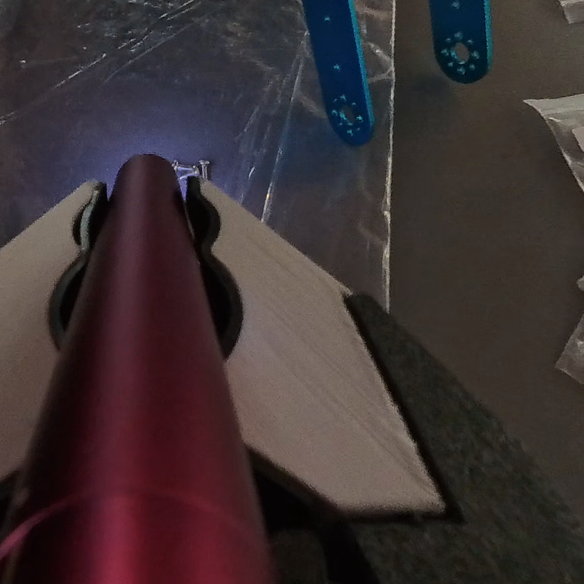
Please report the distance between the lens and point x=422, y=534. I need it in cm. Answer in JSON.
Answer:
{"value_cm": 6.9}
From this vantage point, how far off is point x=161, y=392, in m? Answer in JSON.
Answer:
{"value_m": 0.059}
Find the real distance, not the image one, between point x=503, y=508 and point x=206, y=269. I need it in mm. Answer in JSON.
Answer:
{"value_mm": 56}
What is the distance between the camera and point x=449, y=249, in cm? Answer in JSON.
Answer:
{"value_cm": 21.5}
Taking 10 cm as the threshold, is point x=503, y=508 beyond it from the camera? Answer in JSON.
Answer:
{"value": false}
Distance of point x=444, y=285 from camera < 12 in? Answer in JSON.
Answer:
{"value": true}
